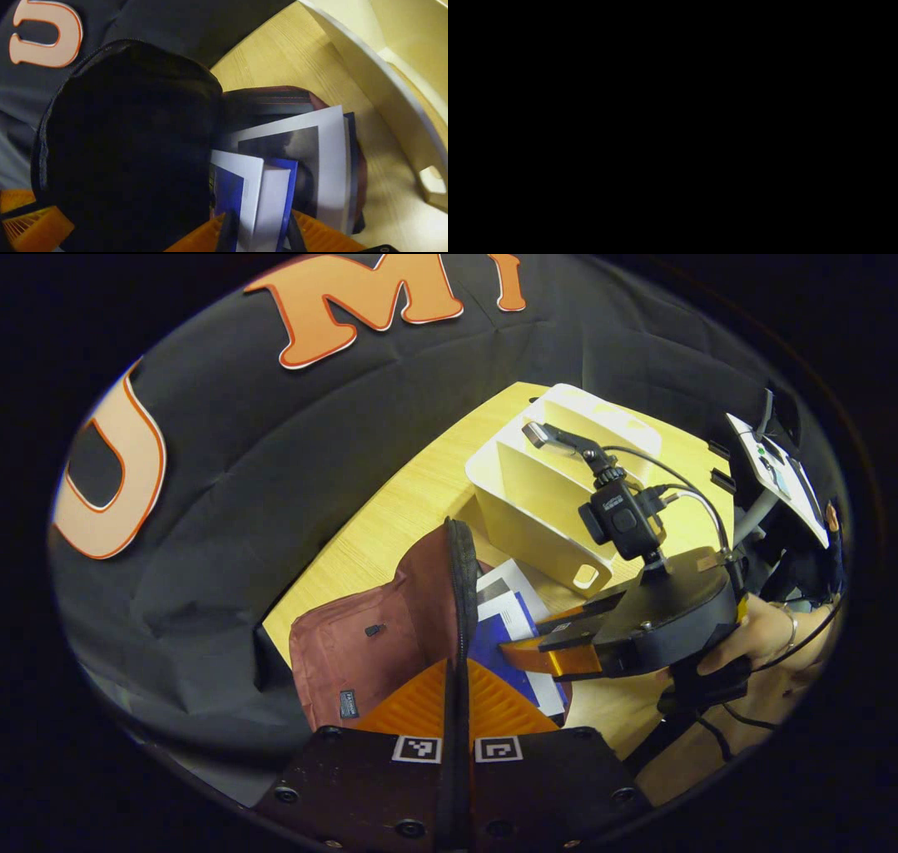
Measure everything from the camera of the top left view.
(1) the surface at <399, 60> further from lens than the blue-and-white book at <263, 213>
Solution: Yes.
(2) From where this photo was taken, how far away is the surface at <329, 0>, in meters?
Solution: Around 0.140 m.
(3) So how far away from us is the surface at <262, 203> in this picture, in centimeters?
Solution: Around 10.8 cm.
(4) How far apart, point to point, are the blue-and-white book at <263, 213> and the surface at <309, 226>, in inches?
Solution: Around 1.2 in.
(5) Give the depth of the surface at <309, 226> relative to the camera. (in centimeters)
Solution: Around 9.4 cm.
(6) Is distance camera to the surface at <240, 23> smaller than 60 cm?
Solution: Yes.
